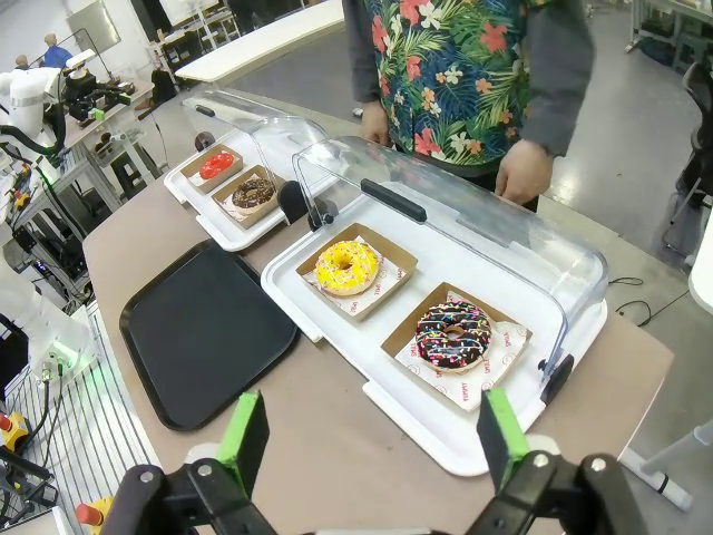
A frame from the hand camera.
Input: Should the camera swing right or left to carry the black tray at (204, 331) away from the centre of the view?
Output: Right.
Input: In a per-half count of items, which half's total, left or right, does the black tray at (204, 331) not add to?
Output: Right.
